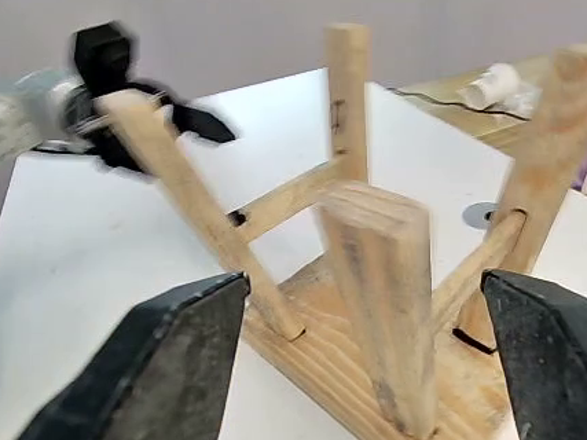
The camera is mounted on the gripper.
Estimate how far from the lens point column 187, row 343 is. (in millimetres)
71 millimetres
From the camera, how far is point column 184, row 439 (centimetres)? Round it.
7 centimetres
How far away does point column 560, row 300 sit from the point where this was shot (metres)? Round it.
0.07 metres
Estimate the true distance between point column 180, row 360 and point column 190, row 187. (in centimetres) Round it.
17 centimetres
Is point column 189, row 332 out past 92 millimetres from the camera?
nope
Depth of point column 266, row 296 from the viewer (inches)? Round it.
12 inches
